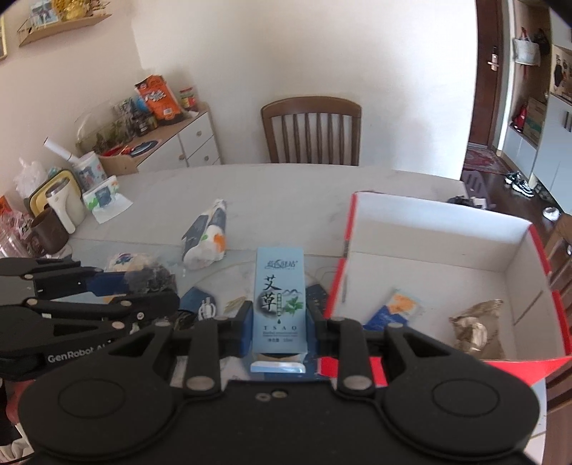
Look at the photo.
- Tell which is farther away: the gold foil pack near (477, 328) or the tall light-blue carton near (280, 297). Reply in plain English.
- As for the gold foil pack near (477, 328) and the tall light-blue carton near (280, 297), the farther away is the gold foil pack.
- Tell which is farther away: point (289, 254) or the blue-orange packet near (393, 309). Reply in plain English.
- As for point (289, 254) and the blue-orange packet near (393, 309), the farther away is the blue-orange packet near (393, 309).
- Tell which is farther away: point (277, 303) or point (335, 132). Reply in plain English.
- As for point (277, 303) and point (335, 132), the farther away is point (335, 132).
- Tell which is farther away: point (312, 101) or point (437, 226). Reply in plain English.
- As for point (312, 101) and point (437, 226), the farther away is point (312, 101).
